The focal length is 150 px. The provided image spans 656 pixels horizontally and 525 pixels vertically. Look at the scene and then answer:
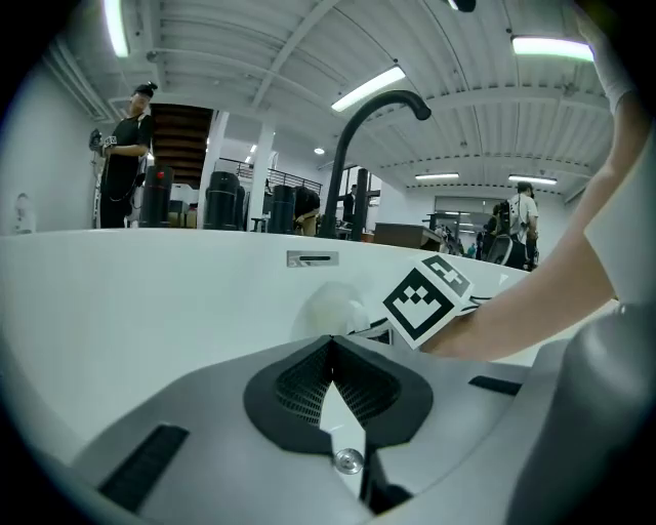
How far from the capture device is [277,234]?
9.07 inches

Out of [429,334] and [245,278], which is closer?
[429,334]

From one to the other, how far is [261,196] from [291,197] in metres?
2.498

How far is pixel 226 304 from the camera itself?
0.616 feet

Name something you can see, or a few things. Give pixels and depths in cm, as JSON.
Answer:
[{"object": "dark curved faucet", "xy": [336, 164], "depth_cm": 28.9}]

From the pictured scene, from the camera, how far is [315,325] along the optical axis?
0.944 ft

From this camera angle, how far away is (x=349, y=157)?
3.330m

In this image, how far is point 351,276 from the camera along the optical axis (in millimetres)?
340

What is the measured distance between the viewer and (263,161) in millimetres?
2226

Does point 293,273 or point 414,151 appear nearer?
point 293,273

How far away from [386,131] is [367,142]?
1.875ft

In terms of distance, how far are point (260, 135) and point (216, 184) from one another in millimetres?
2961

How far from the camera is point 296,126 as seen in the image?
2.389 metres

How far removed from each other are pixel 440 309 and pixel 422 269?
39 millimetres

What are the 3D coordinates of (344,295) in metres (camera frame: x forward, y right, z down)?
(0.332, 0.035, 0.080)

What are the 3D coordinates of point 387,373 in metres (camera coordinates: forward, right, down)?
(0.071, 0.033, 0.064)

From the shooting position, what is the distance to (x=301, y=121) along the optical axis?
2.391m

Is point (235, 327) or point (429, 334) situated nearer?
point (429, 334)
